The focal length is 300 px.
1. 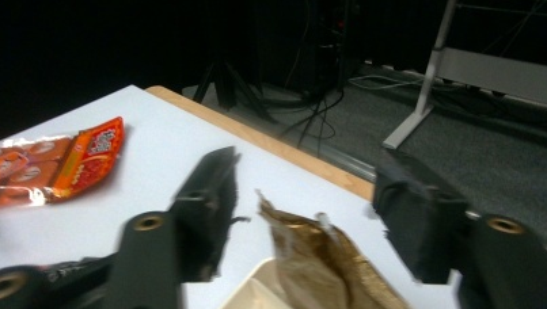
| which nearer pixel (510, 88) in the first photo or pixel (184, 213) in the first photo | Pixel (184, 213) in the first photo. |
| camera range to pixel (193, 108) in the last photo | 2.1 ft. |
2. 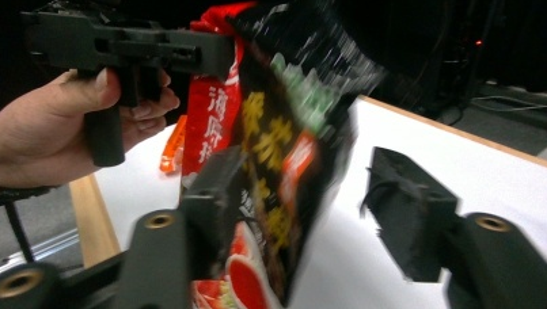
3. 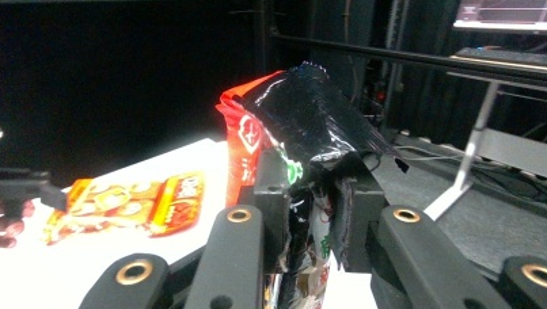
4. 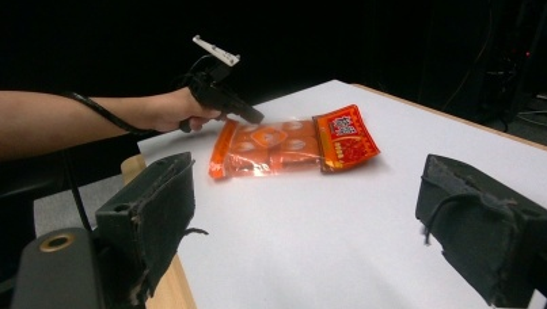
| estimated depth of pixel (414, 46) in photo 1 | 6.2 ft. |
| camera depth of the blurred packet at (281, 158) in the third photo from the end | 0.5 ft. |
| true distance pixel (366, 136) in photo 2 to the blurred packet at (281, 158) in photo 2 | 1.3 ft. |
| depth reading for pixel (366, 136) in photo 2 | 1.6 ft. |
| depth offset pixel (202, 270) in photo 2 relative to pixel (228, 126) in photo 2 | -0.3 ft. |
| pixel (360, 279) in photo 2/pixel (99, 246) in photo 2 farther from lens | Pixel (99, 246) in photo 2. |
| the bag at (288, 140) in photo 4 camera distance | 1.6 ft. |
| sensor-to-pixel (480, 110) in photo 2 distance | 5.6 ft. |
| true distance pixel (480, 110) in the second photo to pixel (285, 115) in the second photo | 6.6 ft. |
